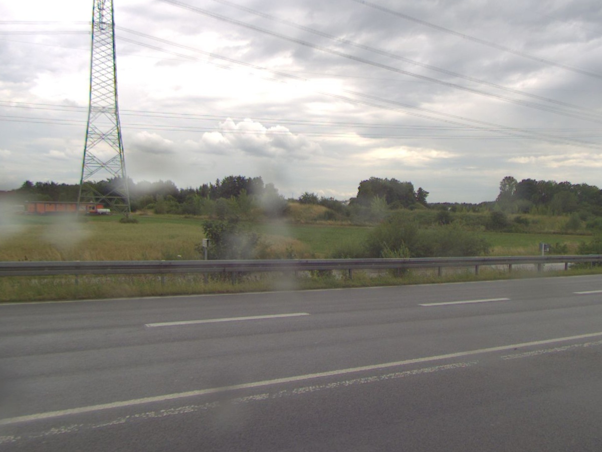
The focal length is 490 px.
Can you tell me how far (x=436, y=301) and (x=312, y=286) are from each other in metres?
3.59

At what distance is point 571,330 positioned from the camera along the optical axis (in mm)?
7783

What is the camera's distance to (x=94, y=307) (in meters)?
9.09

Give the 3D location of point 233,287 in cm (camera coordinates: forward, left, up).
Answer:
(1279, 175, -152)

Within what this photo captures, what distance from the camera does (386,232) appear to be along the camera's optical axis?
4173 centimetres

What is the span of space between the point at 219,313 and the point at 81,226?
40.9 metres

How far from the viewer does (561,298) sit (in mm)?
12005

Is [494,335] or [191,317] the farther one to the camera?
[191,317]

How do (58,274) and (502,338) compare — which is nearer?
(502,338)

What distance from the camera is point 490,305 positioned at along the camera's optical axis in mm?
10428

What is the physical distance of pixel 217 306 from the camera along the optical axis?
9.53m

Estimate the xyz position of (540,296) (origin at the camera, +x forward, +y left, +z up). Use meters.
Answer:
(12.04, -5.82, -1.64)

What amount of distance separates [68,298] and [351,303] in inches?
241

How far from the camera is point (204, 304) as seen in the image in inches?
388

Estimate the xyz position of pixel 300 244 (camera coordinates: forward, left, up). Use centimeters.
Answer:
(3950, 5, -142)

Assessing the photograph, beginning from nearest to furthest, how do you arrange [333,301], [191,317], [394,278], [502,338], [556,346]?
[556,346] < [502,338] < [191,317] < [333,301] < [394,278]

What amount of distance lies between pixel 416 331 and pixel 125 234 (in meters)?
33.9

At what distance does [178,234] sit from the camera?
1531 inches

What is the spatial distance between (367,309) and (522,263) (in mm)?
13919

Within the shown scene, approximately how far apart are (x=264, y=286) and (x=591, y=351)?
828 centimetres

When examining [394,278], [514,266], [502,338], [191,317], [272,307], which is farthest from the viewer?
[514,266]

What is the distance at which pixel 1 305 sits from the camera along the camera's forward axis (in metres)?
8.92

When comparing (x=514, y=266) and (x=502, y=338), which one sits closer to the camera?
(x=502, y=338)
